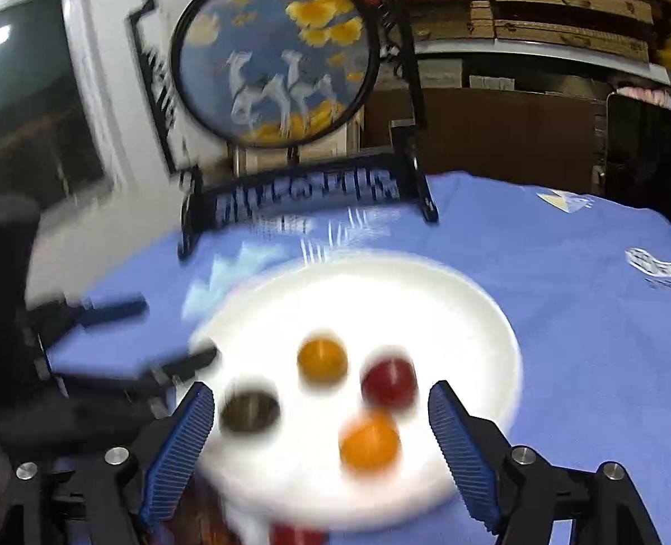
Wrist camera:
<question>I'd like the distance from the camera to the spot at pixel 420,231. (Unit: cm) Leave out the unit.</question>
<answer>45.5</answer>
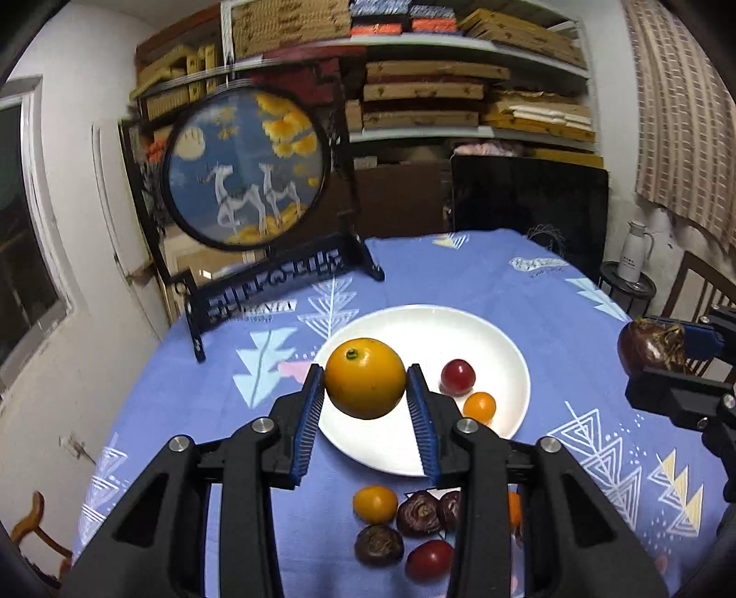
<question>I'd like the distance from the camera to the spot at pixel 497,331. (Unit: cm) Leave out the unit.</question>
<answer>34.3</answer>
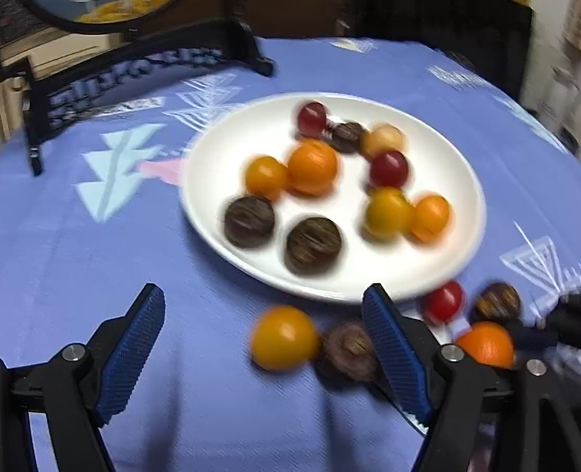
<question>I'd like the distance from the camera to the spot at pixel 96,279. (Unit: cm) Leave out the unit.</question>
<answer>21.2</answer>
